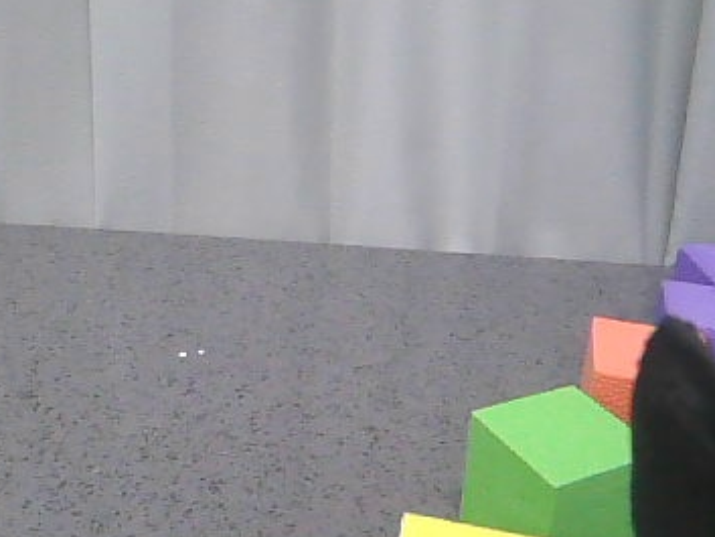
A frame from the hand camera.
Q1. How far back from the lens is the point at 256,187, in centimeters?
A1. 76.5 centimeters

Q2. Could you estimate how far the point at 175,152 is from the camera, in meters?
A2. 0.755 meters

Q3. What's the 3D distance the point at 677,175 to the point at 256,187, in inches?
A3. 12.5 inches

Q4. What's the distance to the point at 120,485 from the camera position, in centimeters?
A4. 49.6 centimeters

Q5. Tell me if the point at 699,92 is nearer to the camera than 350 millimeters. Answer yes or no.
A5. No

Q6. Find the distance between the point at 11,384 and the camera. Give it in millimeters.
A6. 570 millimeters

